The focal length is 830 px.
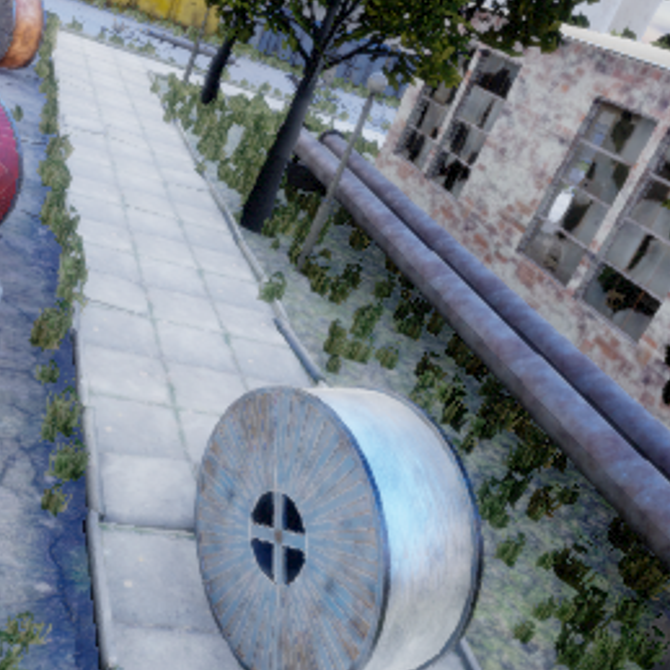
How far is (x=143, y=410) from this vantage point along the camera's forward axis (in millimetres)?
8410

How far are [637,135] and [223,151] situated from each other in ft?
41.4

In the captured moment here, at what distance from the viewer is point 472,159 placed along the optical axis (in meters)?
23.0

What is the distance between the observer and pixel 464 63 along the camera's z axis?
2153cm

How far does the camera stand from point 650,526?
27.7 ft

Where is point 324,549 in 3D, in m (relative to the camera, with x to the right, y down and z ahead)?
(-0.10, 1.37, 5.42)

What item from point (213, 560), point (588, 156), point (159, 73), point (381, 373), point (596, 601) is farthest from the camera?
point (588, 156)

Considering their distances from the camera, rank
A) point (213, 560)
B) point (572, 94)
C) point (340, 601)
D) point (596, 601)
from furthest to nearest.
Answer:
point (572, 94), point (596, 601), point (213, 560), point (340, 601)

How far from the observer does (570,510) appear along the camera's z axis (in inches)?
408

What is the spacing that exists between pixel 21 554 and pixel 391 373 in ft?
22.0

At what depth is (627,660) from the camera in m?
8.16

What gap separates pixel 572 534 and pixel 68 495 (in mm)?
5824

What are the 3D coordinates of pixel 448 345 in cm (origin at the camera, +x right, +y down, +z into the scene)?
(168, 13, 1324)

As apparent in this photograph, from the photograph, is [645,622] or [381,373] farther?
[381,373]

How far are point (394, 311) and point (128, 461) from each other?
746 cm

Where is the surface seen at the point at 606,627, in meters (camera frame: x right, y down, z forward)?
(2.53, 2.78, 8.50)

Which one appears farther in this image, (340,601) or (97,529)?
(97,529)

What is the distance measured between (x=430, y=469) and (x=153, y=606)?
93.1 inches

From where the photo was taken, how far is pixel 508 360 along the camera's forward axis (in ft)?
35.3

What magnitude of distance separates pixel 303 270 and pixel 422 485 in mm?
8846

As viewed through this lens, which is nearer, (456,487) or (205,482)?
(456,487)

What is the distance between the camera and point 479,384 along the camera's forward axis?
42.1 ft

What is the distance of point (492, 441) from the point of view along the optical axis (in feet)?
36.8
